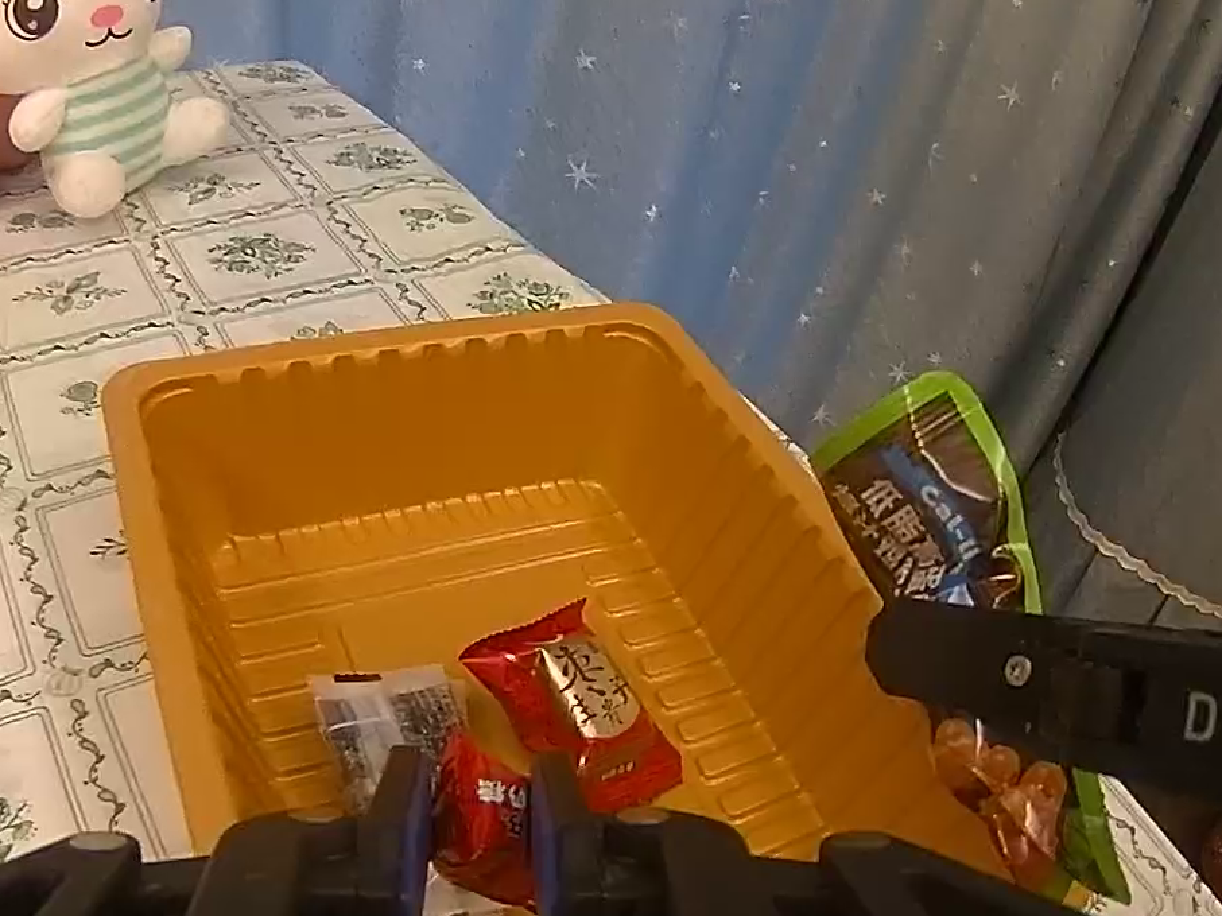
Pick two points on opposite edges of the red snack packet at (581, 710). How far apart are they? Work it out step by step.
True size ≈ 3.6 cm
Endpoints: (525, 745), (628, 681)
Apparent size = √((628 − 525)² + (745 − 681)²) = 121 px
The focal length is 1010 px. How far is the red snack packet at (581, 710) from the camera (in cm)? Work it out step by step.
Distance = focal length × true size ÷ apparent size = 1010 × 3.6 ÷ 121 = 30.0 cm
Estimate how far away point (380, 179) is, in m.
0.571
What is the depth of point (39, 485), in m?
0.363
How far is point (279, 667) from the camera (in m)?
0.324
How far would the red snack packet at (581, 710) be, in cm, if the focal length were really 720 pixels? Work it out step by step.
Distance = focal length × true size ÷ apparent size = 720 × 3.6 ÷ 121 = 21.4 cm
